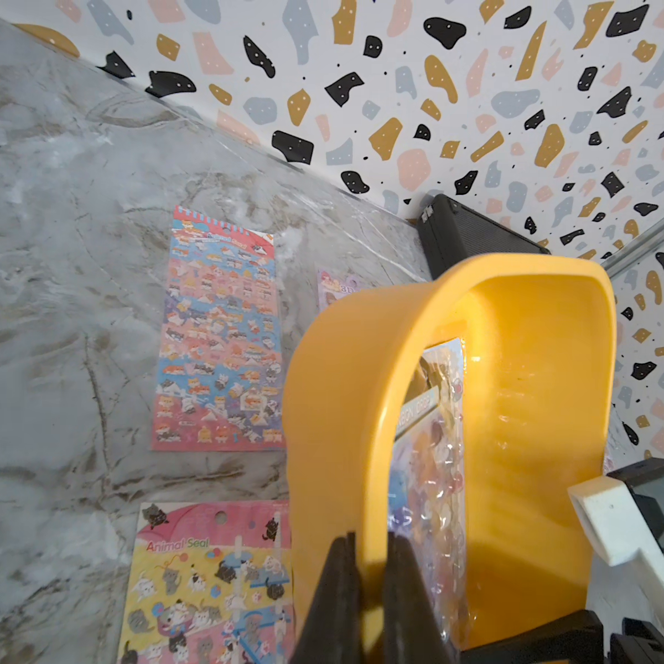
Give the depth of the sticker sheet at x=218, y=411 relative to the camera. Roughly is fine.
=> 27 cm
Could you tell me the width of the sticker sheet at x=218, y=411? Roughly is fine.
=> 9 cm
